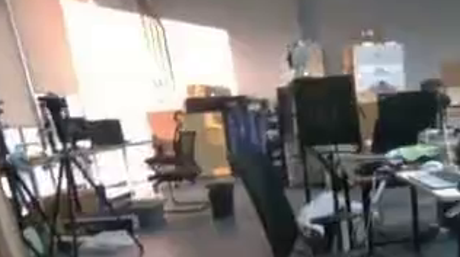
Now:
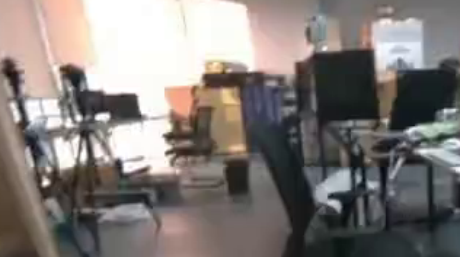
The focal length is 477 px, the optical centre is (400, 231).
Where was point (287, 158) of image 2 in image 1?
[267, 185]
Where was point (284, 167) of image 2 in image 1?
[265, 194]
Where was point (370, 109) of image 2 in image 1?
[351, 133]
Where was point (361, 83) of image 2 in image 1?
[341, 108]
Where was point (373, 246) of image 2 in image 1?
out of view
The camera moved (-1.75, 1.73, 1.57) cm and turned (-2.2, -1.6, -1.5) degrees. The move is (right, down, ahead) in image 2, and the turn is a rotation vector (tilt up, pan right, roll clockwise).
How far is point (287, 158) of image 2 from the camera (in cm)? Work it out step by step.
Same point in image 1: (267, 185)
Lens distortion: small
With the camera's turn undone = (267, 185) rotated by (2.2, 1.6, 1.5) degrees = (282, 164)
Parallax in y = 164 - 158 = 6 px, too small to triangulate
Depth ≈ 184.4 cm
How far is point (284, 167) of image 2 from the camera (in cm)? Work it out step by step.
Same point in image 1: (265, 194)
Lens distortion: small
With the camera's turn undone = (265, 194) rotated by (2.2, 1.6, 1.5) degrees = (280, 173)
Parallax in y = 173 - 167 = 6 px, too small to triangulate
Depth ≈ 176.9 cm
